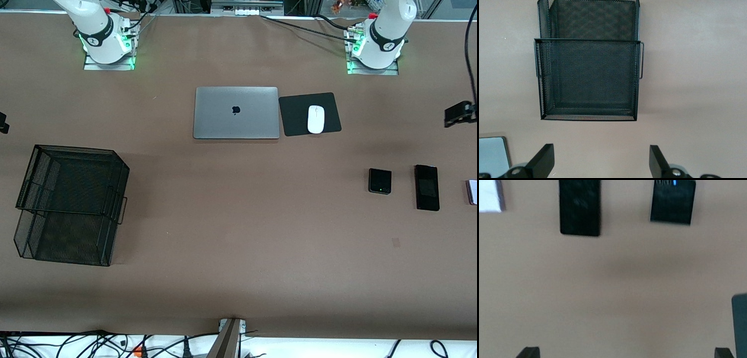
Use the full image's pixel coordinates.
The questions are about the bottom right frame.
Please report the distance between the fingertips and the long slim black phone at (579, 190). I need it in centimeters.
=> 38.4 centimetres
